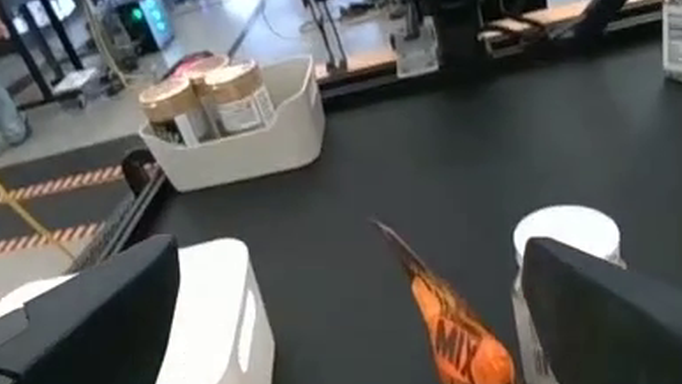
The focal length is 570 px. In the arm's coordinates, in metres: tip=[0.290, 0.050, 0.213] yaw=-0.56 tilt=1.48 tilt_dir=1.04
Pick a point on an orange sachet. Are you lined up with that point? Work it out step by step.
Orange sachet: at (467, 351)
Going straight down, the gripper lands: below the picture
Gap right in the picture ~ 0.024 m
Gap up in the picture ~ 0.129 m
Picture right, in the arm's axes = (cos(yaw), sin(yaw)) = (cos(-0.56), sin(-0.56)) = (0.847, -0.531)
Picture up, in the arm's axes = (-sin(yaw), cos(yaw)) = (0.531, 0.847)
Move = gap right * picture right + gap up * picture up = 0.024 * (0.847, -0.531) + 0.129 * (0.531, 0.847) = (0.089, 0.097) m
Goal = tip + move = (0.290, 0.050) + (0.089, 0.097) = (0.379, 0.147) m
Distance to move = sqrt(0.089**2 + 0.097**2) = 0.132 m
Lined up (within 0.02 m)? 0.132 >= 0.02, so no
